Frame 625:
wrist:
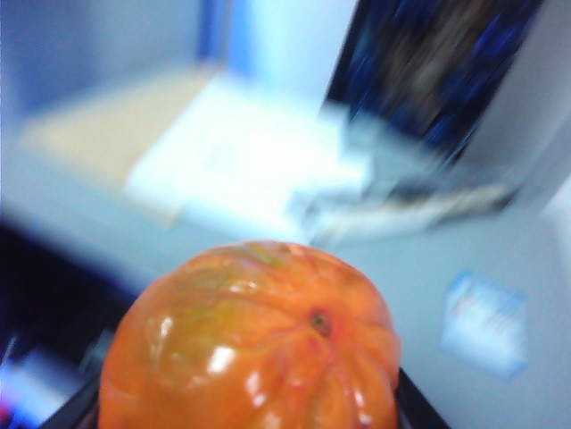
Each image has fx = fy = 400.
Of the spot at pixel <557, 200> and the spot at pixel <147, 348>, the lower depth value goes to the spot at pixel <147, 348>.
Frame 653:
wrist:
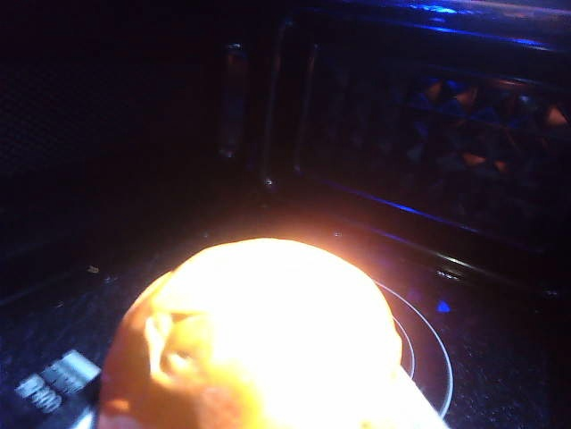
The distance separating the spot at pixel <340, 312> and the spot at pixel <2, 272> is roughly 22.1 cm.
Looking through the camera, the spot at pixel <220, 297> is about 8.8 cm away.
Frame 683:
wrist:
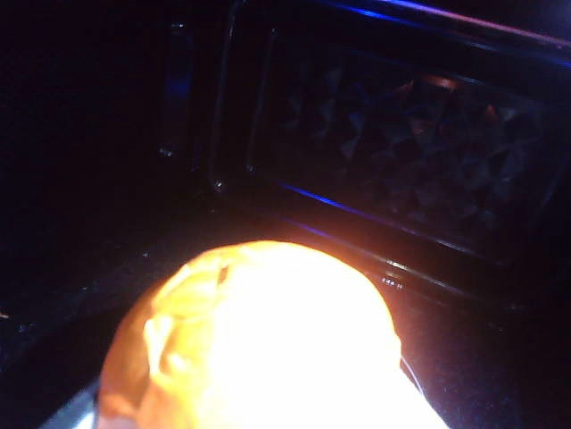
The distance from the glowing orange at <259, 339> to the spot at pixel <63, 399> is 14.8 cm.
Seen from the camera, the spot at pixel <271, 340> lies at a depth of 8.2 cm.
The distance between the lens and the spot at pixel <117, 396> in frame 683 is 8.0 cm.
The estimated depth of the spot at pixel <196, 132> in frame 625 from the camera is 38.4 cm.
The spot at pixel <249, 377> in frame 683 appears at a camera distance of 7.6 cm.
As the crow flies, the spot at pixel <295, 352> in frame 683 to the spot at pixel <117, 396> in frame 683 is 3.6 cm.
